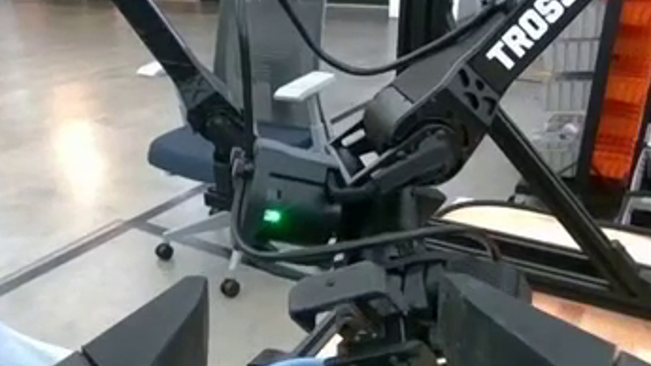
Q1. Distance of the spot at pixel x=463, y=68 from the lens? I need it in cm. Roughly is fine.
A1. 40 centimeters

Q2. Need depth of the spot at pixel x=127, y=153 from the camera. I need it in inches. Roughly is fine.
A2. 135 inches

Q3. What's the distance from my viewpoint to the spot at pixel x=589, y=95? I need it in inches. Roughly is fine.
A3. 98 inches

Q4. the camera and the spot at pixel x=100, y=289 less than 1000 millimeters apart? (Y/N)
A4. N

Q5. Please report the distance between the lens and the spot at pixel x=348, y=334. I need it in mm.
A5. 355 millimeters

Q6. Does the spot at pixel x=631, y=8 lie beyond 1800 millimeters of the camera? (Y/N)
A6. Y

